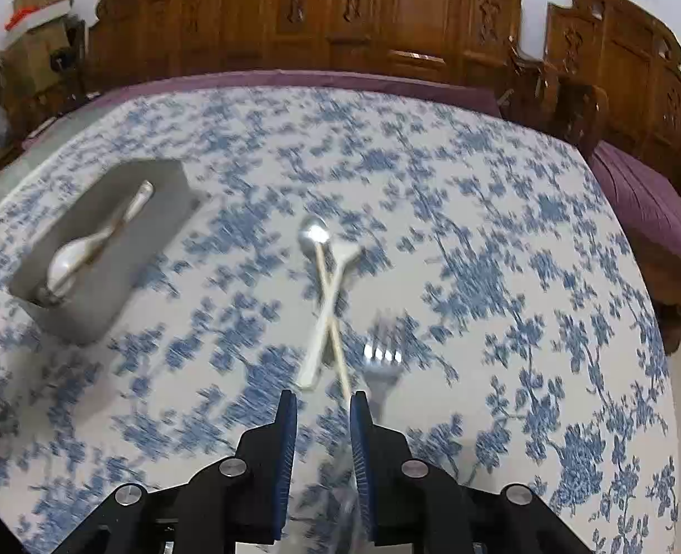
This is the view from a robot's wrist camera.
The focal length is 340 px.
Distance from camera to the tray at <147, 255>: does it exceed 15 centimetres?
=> yes
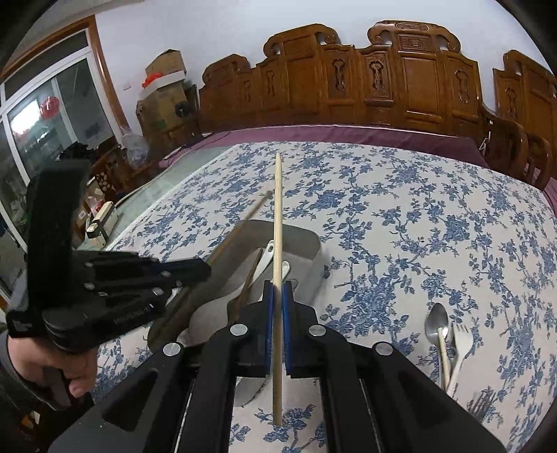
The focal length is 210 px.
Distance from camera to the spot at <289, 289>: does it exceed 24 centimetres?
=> no
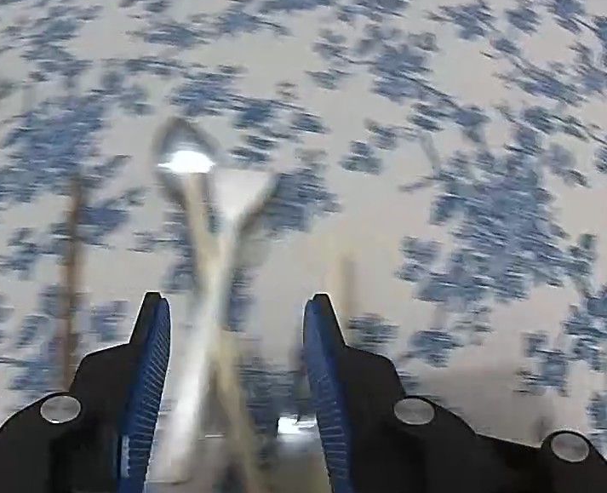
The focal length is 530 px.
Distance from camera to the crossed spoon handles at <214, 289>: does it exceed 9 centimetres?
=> yes
